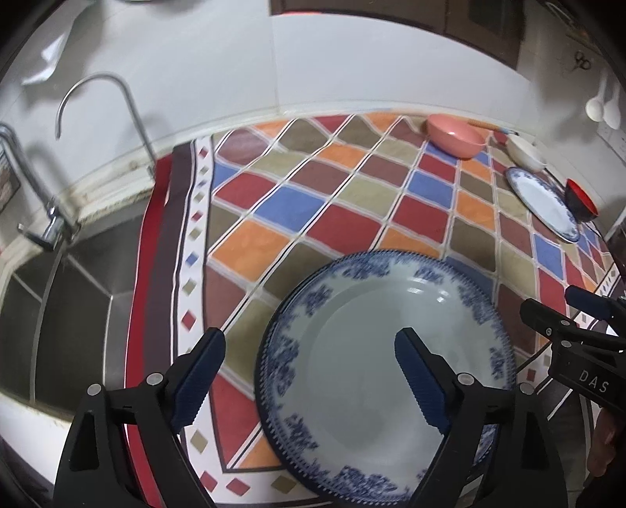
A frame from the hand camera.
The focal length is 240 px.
Q: From the camera, how far is point [345, 139]? Roughly is fine.
A: 379mm.
Q: Less than 100mm between the lens and point [205, 279]? True or false?
A: False.
Q: how far between point [326, 268] and point [174, 150]
Roughly is fine.
A: 339mm.
Q: Report the depth value at point [485, 167]. Roughly is fine.
A: 359mm.
Q: Figure out whether point [134, 267] or point [174, 150] is nearer the camera.
A: Point [174, 150].
Q: Give me the range from the camera to point [330, 58]. Roughly is fine.
A: 311mm.
